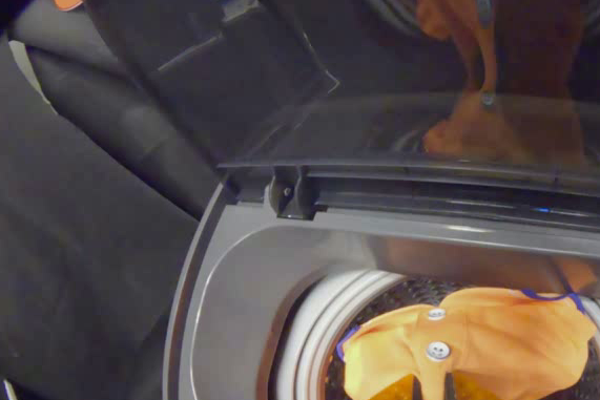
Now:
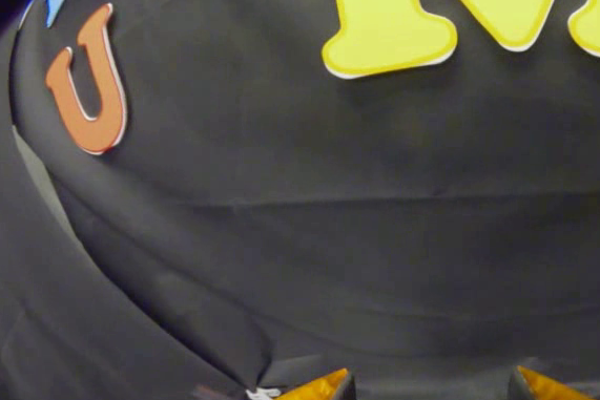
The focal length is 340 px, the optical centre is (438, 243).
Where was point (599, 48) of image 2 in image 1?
out of view
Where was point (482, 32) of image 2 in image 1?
out of view
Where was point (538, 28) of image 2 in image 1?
out of view
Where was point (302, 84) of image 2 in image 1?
out of view
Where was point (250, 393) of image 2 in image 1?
hidden
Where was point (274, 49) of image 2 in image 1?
out of view
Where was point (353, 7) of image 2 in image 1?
out of view
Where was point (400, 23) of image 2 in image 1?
out of view
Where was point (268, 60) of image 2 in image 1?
out of view
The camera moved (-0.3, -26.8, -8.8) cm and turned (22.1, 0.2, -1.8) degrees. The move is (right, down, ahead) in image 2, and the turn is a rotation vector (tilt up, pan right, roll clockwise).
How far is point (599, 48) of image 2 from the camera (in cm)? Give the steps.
Match in image 1: out of view, so can't triangulate
Estimated depth ≈ 22.4 cm
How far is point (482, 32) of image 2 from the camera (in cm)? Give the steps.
Match in image 1: out of view, so can't triangulate
Estimated depth ≈ 23.4 cm
